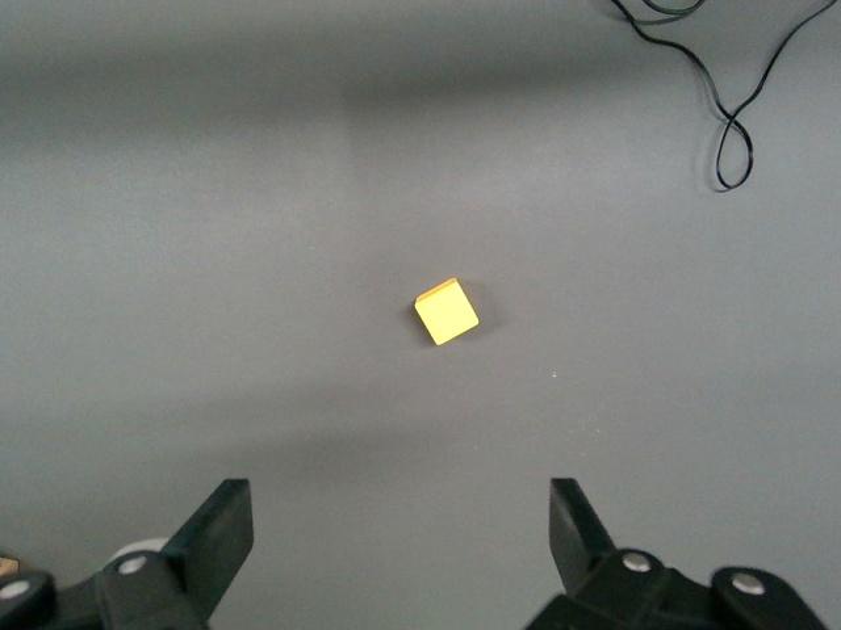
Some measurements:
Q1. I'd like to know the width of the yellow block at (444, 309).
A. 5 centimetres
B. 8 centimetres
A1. A

